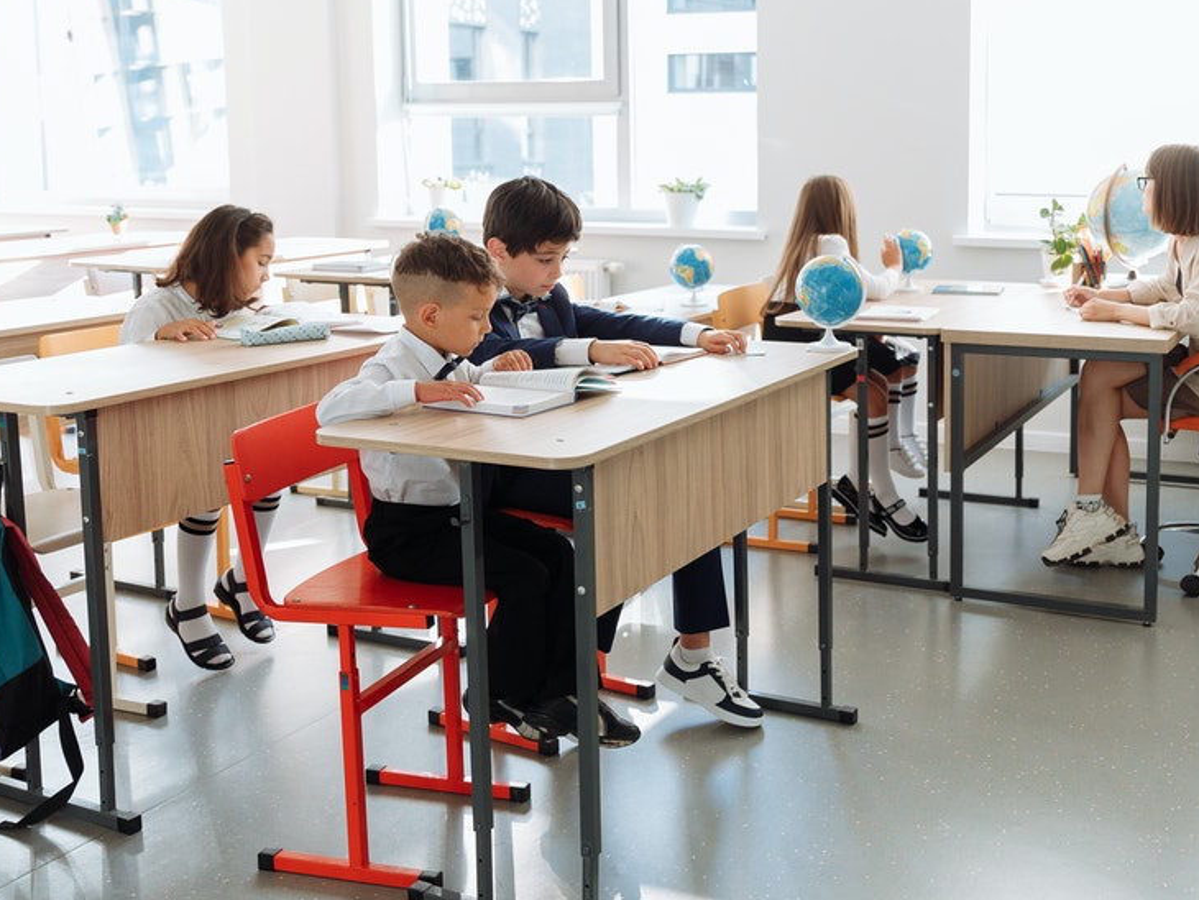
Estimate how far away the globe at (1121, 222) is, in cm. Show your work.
Endpoints: (1109, 173), (1142, 266)
Actual span ≈ 29.0 cm
Span in pixels = √((1142 - 1109)² + (266 - 173)²) = 99 px
Focal length ≈ 1360 px
Distance from the camera = focal length × actual span / span in pixels = 1360 × 29.0 / 99 = 398.4 cm
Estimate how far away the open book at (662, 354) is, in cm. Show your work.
Endpoints: (594, 371), (700, 348)
Actual span ≈ 22.5 cm
Span in pixels = √((700 - 594)² + (371 - 348)²) = 108 px
Distance from the camera = focal length × actual span / span in pixels = 1360 × 22.5 / 108 = 283.3 cm
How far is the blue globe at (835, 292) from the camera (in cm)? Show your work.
Endpoints: (830, 255), (830, 330)
Actual span ≈ 16.1 cm
Span in pixels = 330 - 255 = 75 px
Distance from the camera = focal length × actual span / span in pixels = 1360 × 16.1 / 75 = 291.9 cm
